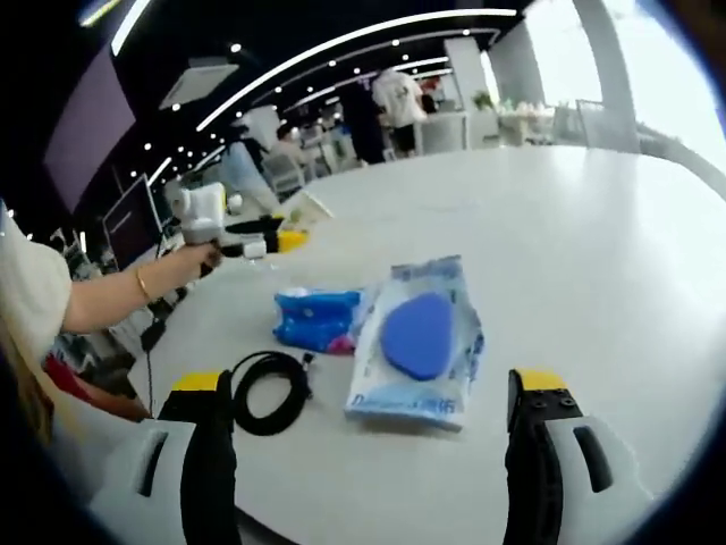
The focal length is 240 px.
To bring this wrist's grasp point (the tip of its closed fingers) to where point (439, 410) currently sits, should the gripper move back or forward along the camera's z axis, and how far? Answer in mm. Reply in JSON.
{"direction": "forward", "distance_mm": 33}

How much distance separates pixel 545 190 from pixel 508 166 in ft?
0.738

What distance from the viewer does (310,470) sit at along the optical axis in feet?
0.505

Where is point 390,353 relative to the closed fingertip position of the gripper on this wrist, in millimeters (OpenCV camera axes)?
(11, 30, 101)

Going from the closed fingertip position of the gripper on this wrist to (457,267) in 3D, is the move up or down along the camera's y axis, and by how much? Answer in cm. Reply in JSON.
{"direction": "up", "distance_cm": 5.6}

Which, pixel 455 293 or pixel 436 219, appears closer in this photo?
pixel 455 293

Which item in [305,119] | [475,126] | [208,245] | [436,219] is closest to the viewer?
[208,245]

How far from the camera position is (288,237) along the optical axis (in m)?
0.322

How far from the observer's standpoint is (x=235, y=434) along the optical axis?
7.64 inches

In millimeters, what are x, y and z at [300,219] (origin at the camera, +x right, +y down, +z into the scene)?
(-99, -70, 338)

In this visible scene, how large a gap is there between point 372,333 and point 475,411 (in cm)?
13.7

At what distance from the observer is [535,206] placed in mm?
389

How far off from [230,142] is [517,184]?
9.919ft

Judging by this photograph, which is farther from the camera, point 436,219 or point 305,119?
point 305,119

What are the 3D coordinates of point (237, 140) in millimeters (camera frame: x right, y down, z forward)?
(-1579, -1547, 2311)

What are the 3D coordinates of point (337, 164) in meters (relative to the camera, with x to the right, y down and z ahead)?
(-0.527, -1.795, 3.879)

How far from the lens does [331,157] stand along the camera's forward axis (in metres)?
3.657

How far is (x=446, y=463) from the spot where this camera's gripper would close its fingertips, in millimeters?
111

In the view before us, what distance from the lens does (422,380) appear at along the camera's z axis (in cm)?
20.0

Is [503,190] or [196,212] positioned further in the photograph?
[503,190]

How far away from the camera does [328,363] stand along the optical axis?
10.09 inches

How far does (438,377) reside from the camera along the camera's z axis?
7.74 inches

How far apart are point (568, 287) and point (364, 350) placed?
0.261 m

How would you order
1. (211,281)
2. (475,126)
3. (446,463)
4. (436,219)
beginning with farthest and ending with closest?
(475,126)
(211,281)
(436,219)
(446,463)

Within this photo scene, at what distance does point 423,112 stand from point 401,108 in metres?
0.305

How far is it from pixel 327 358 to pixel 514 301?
22.9 centimetres

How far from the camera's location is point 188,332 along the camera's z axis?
39.0 cm
